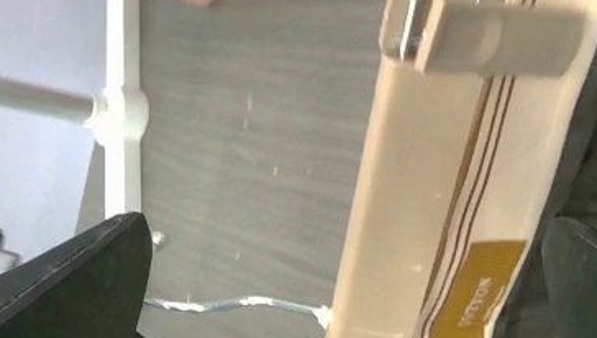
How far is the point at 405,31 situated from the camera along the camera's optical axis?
7.55 inches

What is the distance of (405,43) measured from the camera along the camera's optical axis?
193 millimetres

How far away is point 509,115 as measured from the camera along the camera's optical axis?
21.1cm

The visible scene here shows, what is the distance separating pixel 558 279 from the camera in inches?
5.35

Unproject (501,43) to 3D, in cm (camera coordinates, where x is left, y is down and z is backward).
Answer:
(-5.7, -3.5, -19.4)

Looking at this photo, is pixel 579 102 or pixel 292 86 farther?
pixel 292 86

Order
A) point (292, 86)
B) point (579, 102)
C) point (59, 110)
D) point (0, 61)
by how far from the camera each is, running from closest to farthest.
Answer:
1. point (579, 102)
2. point (292, 86)
3. point (59, 110)
4. point (0, 61)

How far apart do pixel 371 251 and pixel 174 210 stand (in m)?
0.420

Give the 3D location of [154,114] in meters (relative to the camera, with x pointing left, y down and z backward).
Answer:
(0.131, -0.051, -0.670)

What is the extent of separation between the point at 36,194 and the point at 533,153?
665 millimetres

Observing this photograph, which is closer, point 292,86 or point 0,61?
point 292,86

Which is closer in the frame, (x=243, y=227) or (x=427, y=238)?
(x=427, y=238)

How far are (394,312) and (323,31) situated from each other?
0.312 meters

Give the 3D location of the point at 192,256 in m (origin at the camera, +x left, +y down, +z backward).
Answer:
(0.085, 0.072, -0.593)

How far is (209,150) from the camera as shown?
59.6cm

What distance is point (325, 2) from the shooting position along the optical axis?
1.682ft

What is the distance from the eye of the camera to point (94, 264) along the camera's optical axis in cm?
12.2

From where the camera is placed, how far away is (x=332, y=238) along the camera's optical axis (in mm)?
476

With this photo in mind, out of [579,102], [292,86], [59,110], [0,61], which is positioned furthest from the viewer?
[0,61]

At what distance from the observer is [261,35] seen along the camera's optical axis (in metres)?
0.563

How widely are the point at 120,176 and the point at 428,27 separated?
0.518 metres

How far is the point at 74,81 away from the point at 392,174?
0.644 metres

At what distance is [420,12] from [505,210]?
0.076 m
